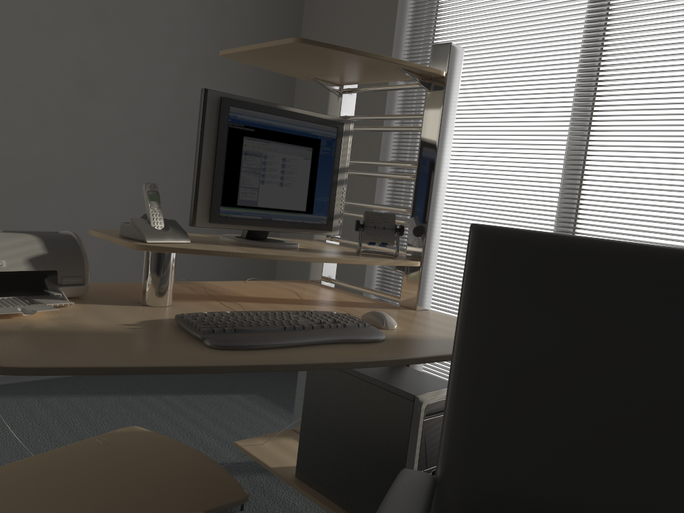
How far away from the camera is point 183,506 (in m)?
1.45

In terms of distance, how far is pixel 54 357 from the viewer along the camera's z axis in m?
1.04

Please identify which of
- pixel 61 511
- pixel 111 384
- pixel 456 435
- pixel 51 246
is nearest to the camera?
pixel 456 435

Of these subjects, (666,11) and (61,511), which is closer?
(61,511)

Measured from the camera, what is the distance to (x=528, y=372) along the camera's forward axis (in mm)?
812

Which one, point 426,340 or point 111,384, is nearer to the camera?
point 426,340

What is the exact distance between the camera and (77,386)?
2.94 m

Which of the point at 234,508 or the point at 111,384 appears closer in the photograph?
the point at 234,508

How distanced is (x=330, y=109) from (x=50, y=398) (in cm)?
183

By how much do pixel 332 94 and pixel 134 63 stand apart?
1378 mm

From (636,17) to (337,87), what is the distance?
123 centimetres

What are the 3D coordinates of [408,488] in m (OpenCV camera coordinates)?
(0.07, 0.25, 0.65)

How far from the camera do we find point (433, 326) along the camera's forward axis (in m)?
1.69

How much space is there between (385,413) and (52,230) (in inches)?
80.3

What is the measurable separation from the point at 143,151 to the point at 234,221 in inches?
66.5

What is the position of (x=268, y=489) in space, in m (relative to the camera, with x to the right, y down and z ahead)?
(-0.26, 0.83, 2.15)

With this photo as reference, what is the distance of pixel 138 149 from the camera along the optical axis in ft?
10.3

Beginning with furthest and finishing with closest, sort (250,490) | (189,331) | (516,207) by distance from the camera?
(516,207) → (250,490) → (189,331)

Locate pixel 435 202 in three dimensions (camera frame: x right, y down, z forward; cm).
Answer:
(29, -17, 190)

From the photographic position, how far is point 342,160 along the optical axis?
1.93 meters

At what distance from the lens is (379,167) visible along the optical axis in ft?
10.6

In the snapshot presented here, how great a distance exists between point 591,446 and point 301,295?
1.25 meters

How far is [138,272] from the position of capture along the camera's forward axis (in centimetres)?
325
